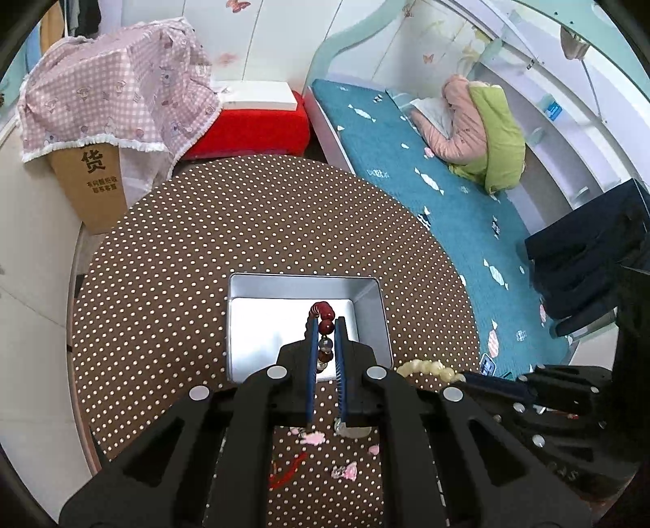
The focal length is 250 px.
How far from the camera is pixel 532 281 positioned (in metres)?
0.95

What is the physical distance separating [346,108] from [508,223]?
106.2 centimetres

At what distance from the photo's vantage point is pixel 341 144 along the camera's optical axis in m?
0.94

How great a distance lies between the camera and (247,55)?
0.92 metres

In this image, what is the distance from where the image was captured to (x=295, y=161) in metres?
0.38

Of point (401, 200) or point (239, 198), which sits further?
point (401, 200)

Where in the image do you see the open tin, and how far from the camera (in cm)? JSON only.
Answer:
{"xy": [372, 301], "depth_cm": 23.9}

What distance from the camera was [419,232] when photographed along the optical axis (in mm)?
388

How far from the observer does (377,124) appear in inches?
42.46

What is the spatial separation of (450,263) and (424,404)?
0.36m

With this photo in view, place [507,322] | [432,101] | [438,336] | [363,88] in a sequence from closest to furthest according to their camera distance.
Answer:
[438,336]
[507,322]
[432,101]
[363,88]

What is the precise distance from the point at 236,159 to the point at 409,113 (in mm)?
1315

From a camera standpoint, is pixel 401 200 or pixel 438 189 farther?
pixel 438 189

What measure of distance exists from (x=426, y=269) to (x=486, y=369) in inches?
21.43

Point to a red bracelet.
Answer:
(324, 319)

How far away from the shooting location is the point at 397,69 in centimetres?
118.4

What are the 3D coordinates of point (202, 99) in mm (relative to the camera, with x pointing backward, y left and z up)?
(-828, 549, 727)

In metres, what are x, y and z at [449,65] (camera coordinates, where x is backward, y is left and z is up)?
(-1.158, -0.861, 1.379)

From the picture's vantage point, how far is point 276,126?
107.8cm
